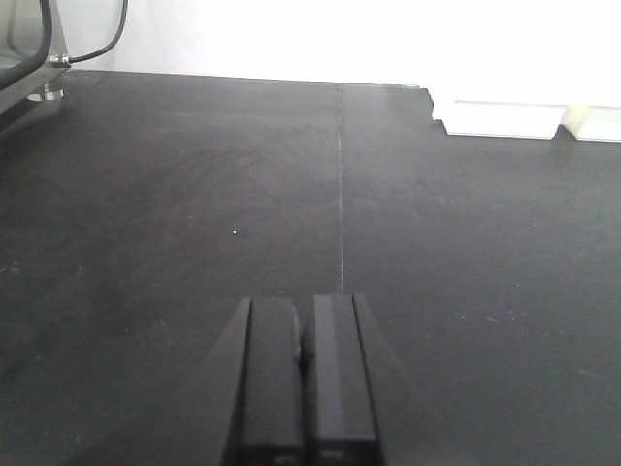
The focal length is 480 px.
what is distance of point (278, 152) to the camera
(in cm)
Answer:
54.4
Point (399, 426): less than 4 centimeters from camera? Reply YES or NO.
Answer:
NO
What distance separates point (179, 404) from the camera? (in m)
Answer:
0.076
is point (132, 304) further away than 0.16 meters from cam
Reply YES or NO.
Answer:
YES
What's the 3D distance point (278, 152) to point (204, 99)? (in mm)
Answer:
201
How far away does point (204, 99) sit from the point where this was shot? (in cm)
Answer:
68.2
